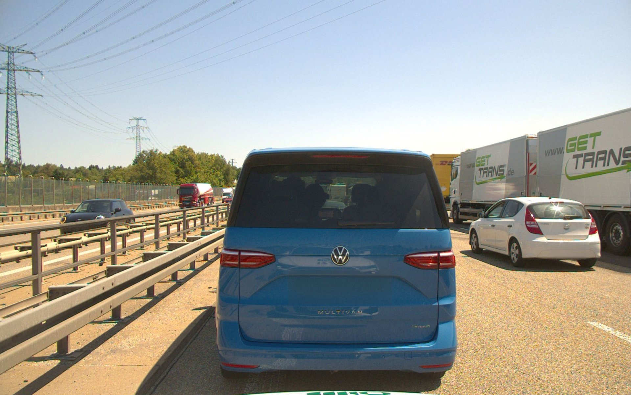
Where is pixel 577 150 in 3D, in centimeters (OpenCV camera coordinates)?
(777, -126, 1605)

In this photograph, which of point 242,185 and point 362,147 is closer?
point 242,185

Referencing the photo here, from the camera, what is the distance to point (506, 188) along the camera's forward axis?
71.3 ft

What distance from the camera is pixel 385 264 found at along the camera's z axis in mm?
3776

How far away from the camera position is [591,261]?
11.5 m

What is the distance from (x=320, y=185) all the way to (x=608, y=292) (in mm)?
6532

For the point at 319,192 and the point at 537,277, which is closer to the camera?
the point at 319,192

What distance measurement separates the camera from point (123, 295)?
16.8 feet

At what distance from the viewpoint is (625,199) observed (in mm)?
13679

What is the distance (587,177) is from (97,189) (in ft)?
182

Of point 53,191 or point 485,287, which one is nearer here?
point 485,287

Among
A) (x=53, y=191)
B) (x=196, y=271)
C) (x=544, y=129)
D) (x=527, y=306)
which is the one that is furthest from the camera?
(x=53, y=191)

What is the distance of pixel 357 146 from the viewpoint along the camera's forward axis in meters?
4.41

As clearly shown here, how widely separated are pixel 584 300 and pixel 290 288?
5.84 meters

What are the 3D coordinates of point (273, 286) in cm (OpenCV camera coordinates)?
(-34, 63, 382)

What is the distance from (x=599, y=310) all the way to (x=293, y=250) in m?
5.34

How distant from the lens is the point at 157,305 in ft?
22.6

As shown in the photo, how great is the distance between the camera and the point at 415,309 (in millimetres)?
3766

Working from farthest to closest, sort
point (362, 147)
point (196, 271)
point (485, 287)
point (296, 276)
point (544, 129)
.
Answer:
point (544, 129) > point (196, 271) > point (485, 287) > point (362, 147) > point (296, 276)

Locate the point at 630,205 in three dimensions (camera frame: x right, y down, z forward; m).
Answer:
(7.87, 0.26, 13.46)

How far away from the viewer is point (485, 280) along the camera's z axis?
9.57m

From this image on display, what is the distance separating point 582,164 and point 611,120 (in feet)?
5.87

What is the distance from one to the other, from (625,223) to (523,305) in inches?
326
